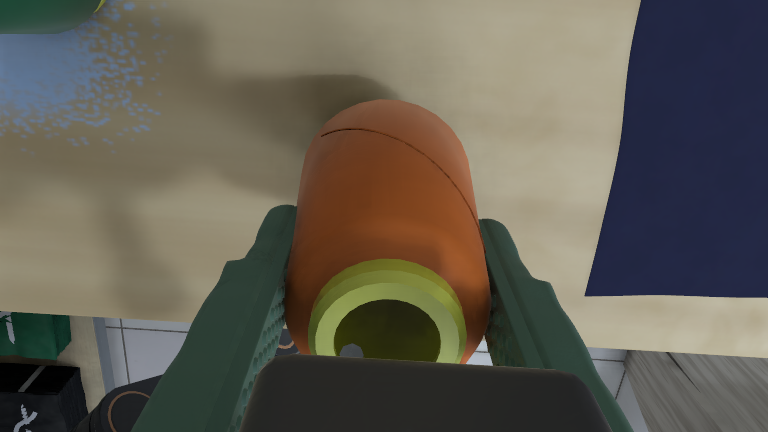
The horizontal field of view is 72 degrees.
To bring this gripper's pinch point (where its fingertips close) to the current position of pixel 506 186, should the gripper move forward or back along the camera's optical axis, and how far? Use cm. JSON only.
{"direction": "forward", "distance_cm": 9.0}

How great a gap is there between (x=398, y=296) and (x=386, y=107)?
0.096 m

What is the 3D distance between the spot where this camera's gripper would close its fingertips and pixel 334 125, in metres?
0.049

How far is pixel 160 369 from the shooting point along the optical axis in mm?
1275

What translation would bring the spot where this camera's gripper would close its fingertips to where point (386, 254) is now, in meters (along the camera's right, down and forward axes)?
(0.000, 0.002, -0.052)

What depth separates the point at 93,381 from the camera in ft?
3.815

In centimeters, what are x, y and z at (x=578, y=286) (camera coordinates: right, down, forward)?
(10.3, 3.7, 28.2)

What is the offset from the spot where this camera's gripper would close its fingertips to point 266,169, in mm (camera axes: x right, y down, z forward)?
(-57, -29, 86)

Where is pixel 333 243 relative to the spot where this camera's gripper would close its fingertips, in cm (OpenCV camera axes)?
(-1.2, 0.0, -5.0)

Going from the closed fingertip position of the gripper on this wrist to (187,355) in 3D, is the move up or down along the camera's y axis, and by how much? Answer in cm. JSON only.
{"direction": "down", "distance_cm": 1.9}

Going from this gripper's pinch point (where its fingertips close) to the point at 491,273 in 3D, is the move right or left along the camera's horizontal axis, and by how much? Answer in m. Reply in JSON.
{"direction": "right", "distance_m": 0.026}

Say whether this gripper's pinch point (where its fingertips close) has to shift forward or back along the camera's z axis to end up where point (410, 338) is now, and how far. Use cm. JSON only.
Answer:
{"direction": "back", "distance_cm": 2.2}

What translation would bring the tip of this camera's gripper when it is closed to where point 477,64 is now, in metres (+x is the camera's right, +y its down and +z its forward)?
(0.041, -0.074, 0.067)

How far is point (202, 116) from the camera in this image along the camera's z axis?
0.244m

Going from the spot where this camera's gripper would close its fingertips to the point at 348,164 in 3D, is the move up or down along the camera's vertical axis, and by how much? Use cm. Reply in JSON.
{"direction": "up", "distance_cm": 2.1}

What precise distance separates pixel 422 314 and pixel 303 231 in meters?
0.045

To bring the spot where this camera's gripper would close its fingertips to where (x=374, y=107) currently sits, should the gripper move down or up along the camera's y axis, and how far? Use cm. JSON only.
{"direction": "up", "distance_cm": 4.6}

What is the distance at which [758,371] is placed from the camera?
3.566 feet

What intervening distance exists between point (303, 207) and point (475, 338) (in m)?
0.059

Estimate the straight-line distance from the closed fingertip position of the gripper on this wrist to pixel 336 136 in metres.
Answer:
0.038
